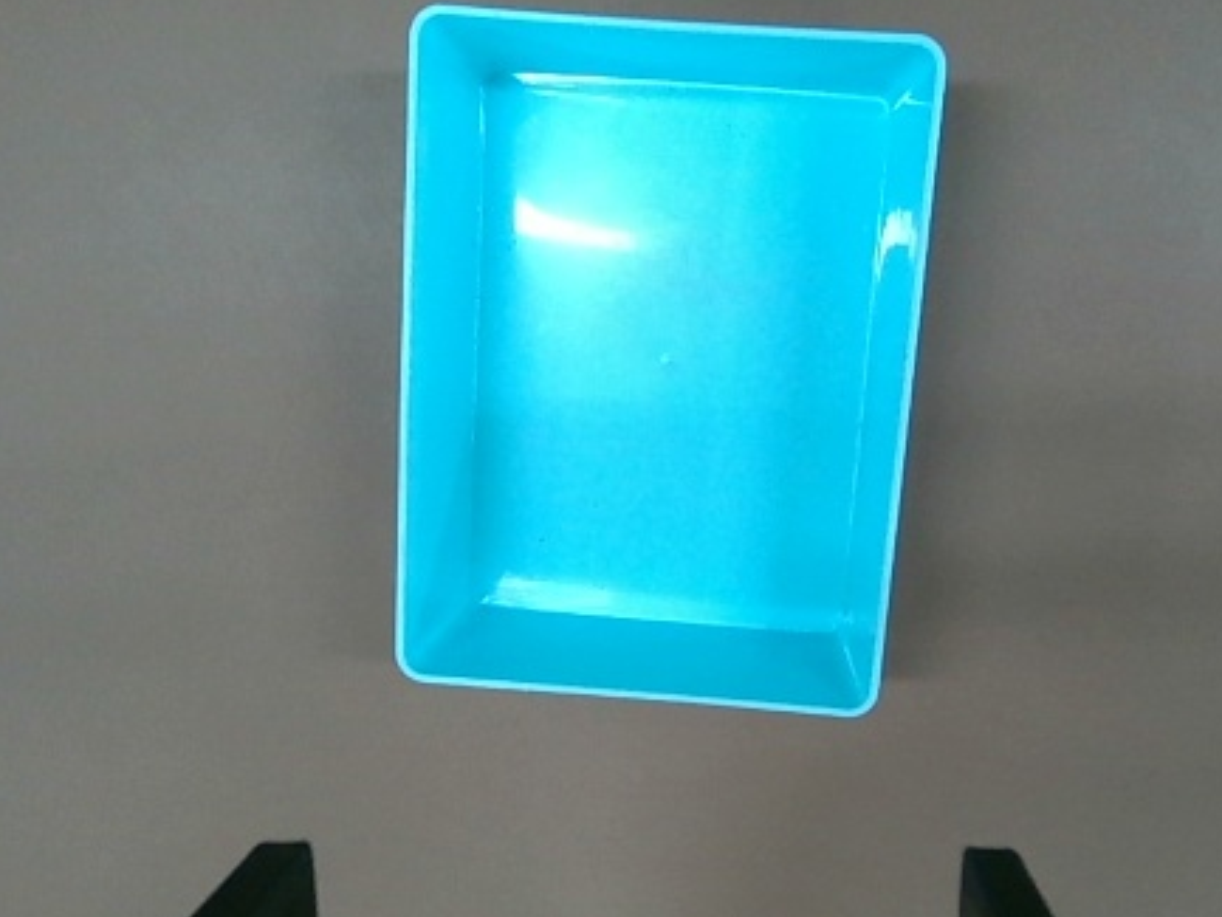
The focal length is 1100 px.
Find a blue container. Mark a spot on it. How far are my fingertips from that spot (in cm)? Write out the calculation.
Where the fingertips would meet: pixel (637, 910), depth ≈ 16.4 cm
Blue container: pixel (670, 218), depth ≈ 60.0 cm
Ahead = object depth - fingertip depth = 60.0 - 16.4 = 43.6 cm
Right of the fingertips ≈ -0.9 cm
Down from the fingertips ≈ -21.5 cm
Distance = √(ahead² + right² + down²) = √(43.6² + (-0.9)² + (-21.5)²) = 48.6 cm
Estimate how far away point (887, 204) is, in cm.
58.6
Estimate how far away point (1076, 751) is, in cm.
65.0
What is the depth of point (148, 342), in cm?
62.1
